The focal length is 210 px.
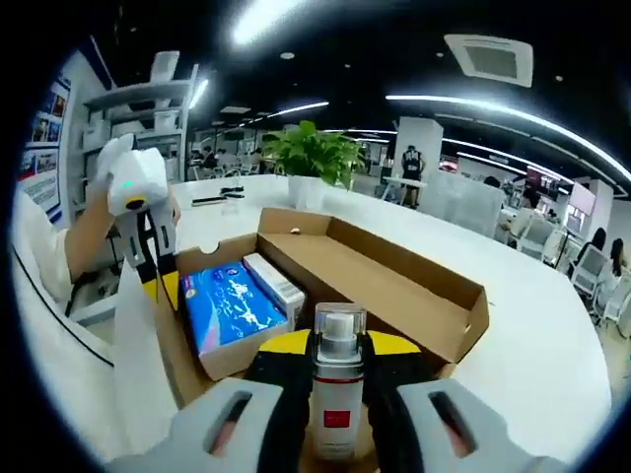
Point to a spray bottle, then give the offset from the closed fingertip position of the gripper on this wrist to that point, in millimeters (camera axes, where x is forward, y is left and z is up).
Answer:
(337, 394), offset (-38, 8, -28)

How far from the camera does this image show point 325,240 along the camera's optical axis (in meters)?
0.368

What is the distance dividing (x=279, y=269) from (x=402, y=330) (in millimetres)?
174

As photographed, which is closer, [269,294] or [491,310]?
[269,294]

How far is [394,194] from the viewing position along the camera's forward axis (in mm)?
4327

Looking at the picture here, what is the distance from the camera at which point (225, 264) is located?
0.267 meters

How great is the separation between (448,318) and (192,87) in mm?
2686

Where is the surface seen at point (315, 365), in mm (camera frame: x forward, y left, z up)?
(91, 8, -63)

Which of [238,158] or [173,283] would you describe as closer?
[173,283]

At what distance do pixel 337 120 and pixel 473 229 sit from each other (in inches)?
196.23

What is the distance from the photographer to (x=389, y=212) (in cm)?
92.5

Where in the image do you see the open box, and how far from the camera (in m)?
(394,286), 0.251 m

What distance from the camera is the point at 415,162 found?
4815mm

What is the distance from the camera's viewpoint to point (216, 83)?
2.827 metres

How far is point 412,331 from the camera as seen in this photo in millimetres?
154

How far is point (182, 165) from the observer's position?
168.5 cm

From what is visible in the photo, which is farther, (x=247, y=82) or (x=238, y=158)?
(x=238, y=158)

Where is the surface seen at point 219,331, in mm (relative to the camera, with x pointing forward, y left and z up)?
(162, 106, -86)

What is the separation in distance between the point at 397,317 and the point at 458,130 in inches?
237.80
